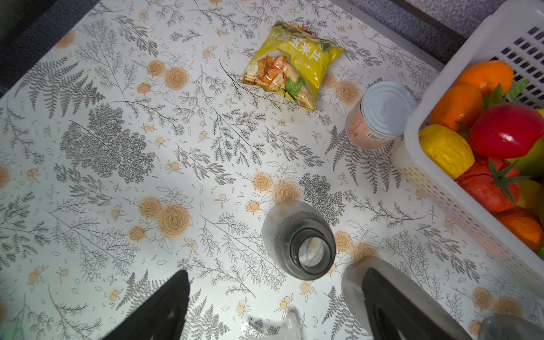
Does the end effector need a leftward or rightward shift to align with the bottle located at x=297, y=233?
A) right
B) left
A) right
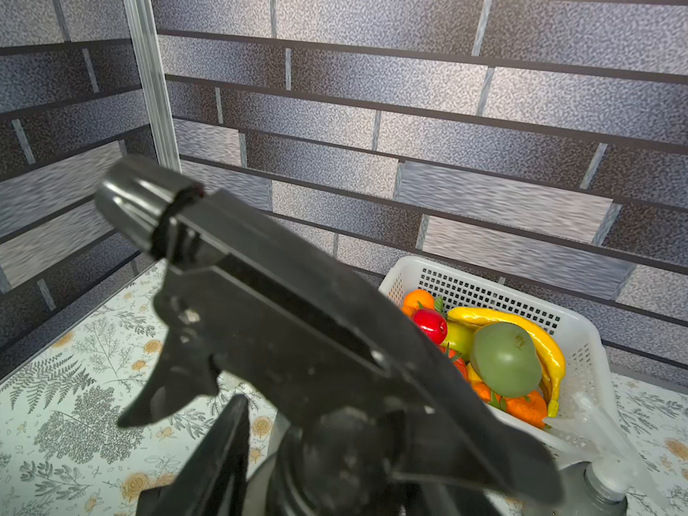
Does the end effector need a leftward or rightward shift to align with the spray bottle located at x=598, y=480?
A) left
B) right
B) right
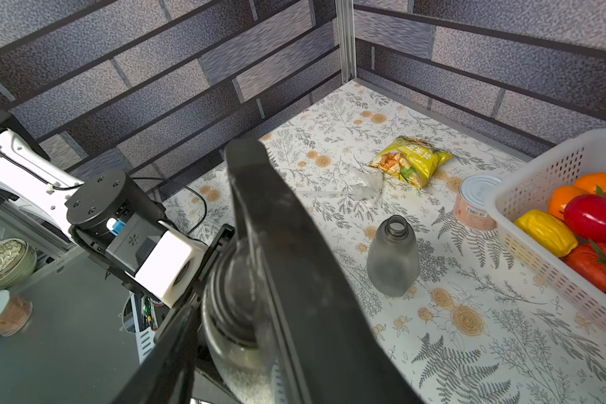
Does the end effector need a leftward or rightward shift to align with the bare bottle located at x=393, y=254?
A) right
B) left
A) right
